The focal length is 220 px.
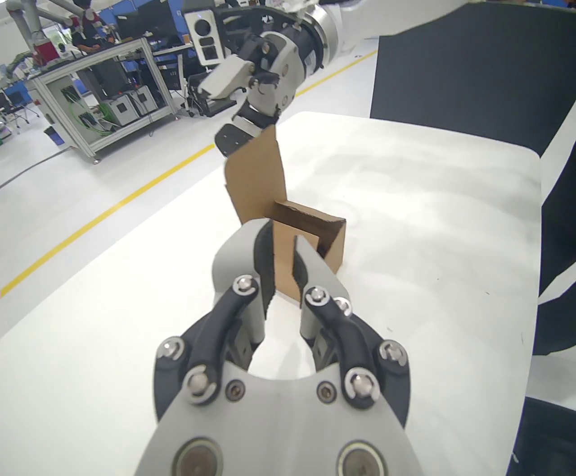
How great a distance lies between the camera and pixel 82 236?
1.517 m

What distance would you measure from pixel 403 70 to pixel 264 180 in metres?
1.059

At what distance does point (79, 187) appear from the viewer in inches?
79.58

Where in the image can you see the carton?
[330,238]

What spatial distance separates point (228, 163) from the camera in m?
0.164

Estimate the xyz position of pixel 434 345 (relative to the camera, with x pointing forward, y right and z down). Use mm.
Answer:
(214, 159, 108)

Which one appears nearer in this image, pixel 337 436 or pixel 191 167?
pixel 337 436

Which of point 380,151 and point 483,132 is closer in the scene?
point 380,151

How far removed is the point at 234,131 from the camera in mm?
268

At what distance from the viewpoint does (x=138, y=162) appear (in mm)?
2154

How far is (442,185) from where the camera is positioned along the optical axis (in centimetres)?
36.4

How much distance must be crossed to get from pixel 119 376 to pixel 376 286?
0.332 meters

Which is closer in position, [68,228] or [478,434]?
[478,434]

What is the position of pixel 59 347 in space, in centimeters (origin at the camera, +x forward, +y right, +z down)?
(28.1, -31.6, 15.1)

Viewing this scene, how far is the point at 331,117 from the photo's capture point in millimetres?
606

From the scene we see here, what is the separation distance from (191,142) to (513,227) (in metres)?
2.574

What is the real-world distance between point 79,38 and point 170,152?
1.955m

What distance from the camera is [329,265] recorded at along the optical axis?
24.5cm
